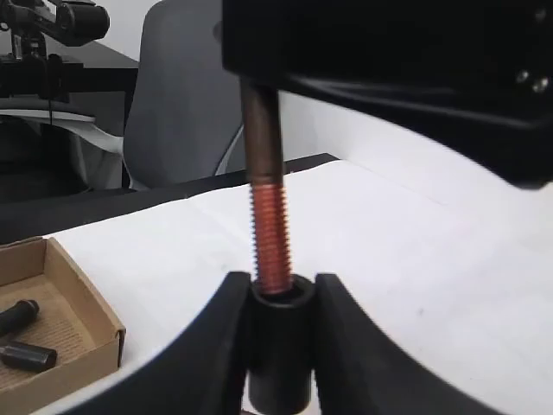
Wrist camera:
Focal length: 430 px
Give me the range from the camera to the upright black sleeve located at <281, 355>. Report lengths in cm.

10.1

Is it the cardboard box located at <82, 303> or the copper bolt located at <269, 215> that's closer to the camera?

copper bolt

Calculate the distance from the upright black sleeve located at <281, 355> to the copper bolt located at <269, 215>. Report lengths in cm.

3.3

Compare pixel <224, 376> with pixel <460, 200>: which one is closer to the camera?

pixel <224, 376>

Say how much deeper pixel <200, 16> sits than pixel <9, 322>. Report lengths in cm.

65.1

